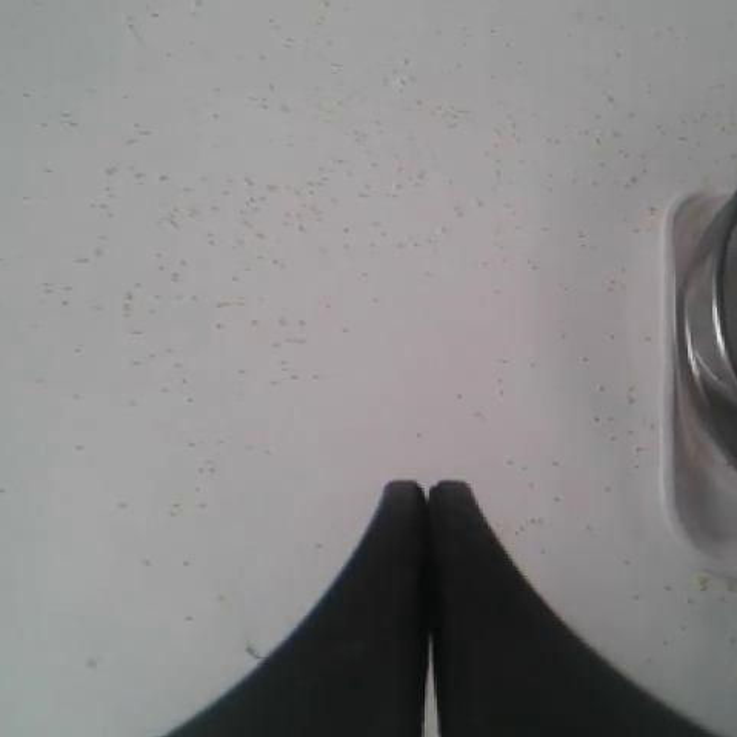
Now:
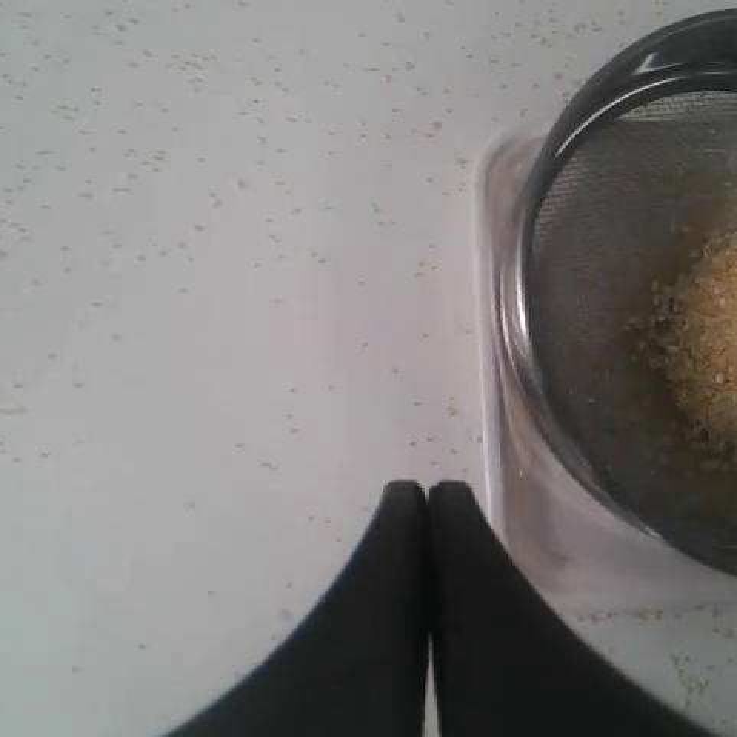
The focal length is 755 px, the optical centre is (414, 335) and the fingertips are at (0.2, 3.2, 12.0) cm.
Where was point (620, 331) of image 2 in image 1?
out of view
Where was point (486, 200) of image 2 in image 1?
[673, 240]
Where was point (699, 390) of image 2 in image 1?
out of view
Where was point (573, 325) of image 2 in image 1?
out of view
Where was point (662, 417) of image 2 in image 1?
out of view
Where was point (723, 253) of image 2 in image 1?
out of view
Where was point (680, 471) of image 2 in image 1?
out of view
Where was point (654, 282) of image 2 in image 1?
out of view
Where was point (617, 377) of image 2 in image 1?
out of view
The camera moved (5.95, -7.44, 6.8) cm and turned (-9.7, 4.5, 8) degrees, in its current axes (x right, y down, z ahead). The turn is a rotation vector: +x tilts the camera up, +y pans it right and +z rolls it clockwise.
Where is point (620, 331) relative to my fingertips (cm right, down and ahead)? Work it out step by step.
Match in image 1: out of view, so can't triangulate
Depth ≈ 30.7 cm
Right of the camera = (x - centre x) * depth / focal length = (620 - 414) * 30.7 / 755 = 8.4 cm
Down from the camera = (y - centre y) * depth / focal length = (331 - 335) * 30.7 / 755 = -0.2 cm
Offset = (right, down, depth) - fingertips = (8.4, -0.2, 30.7) - (0.2, 3.2, 12.0) = (8.2, -3.4, 18.7) cm
Between the fingers? no
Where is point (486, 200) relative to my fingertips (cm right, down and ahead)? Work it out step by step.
Match in image 1: (673, 240)
Lens distortion: small
With the camera's turn undone = (673, 240) rotated by (9.7, -4.5, -8) degrees = (592, 78)
Disparity in y = 78 - 200 = -122 px
Pixels from centre = 78 - 335 = -257 px
Depth = (focal length * move down - pixels from centre * move ahead) / disparity = (755 * (-7.44) - (-257) * 6.8) / (-122) = (-5617.2 - (-1747.6)) / (-122) = -3869.6 / (-122) = 31.7 cm
Right of the camera = (x - centre x) * depth / focal length = (486 - 414) * 31.7 / 755 = 3.0 cm
Down from the camera = (y - centre y) * depth / focal length = (200 - 335) * 31.7 / 755 = -5.7 cm
Offset = (right, down, depth) - fingertips = (3.0, -5.7, 31.7) - (0.2, 3.2, 12.0) = (2.8, -8.9, 19.7) cm
Between the fingers? no
